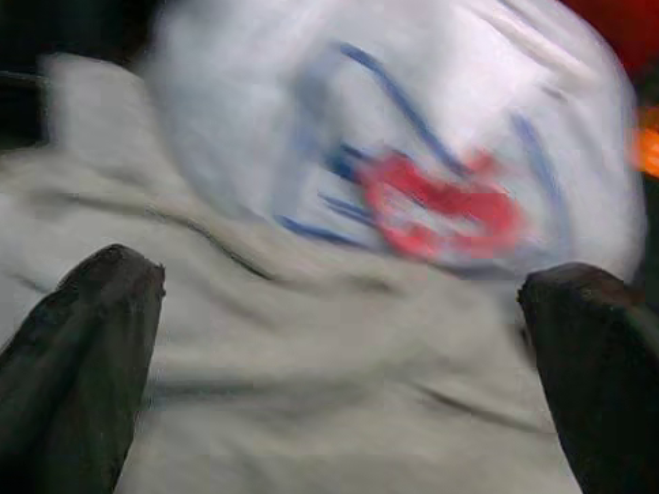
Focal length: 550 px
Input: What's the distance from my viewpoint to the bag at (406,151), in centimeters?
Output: The depth is 28.6cm.
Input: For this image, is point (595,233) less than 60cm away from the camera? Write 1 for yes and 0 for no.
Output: 1
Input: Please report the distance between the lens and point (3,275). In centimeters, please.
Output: About 18.5cm.
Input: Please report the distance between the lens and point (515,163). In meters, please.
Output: I'd estimate 0.304m.
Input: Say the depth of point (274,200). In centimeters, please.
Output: Its depth is about 28.3cm.
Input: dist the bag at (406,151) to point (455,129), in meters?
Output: Somewhere around 0.028m.
